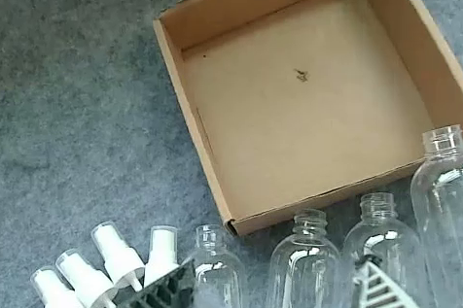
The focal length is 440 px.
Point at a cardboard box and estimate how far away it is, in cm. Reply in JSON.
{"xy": [324, 124], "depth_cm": 29.1}
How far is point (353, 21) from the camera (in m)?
0.306
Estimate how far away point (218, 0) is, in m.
0.295
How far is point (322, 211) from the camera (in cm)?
27.9
